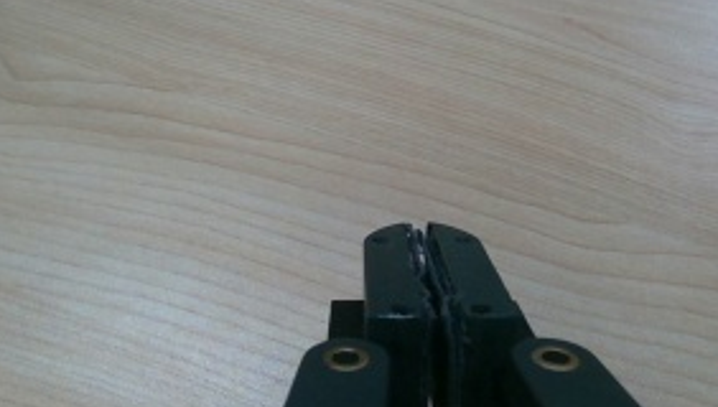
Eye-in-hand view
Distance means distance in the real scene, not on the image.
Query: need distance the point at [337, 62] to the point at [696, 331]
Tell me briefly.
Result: That's roughly 151mm.
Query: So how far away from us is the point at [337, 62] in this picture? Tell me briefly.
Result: 216mm.
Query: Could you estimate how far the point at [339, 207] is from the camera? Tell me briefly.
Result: 176mm or so.
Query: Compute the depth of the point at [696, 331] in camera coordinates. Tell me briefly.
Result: About 149mm from the camera.
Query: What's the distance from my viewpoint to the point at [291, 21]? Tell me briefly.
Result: It's about 230mm away.
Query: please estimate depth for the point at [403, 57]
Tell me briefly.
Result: Somewhere near 217mm.
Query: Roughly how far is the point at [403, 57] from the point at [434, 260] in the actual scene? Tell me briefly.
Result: Around 133mm.
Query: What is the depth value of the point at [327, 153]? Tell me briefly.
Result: The camera is 188mm from the point at [327, 153].
